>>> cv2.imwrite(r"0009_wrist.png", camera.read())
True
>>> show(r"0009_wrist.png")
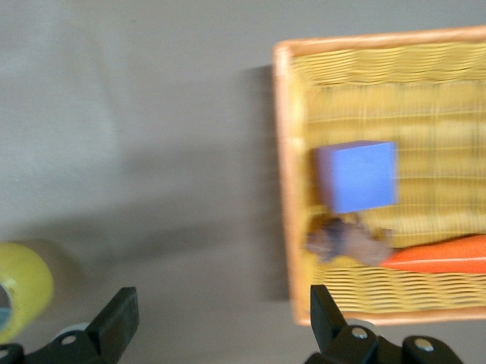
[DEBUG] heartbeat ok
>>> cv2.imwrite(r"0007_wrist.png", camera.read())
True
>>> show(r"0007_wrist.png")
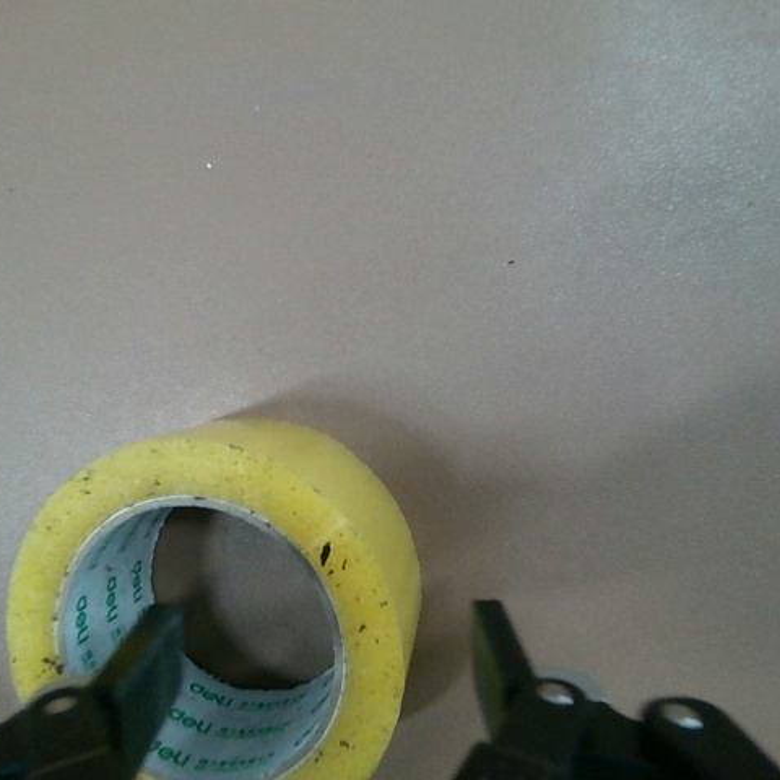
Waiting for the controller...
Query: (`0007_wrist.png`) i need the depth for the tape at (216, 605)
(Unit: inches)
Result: around 8.5 inches
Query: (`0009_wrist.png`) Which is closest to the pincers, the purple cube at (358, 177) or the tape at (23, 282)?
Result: the purple cube
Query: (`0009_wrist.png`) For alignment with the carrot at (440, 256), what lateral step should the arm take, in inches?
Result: 9.3 inches right
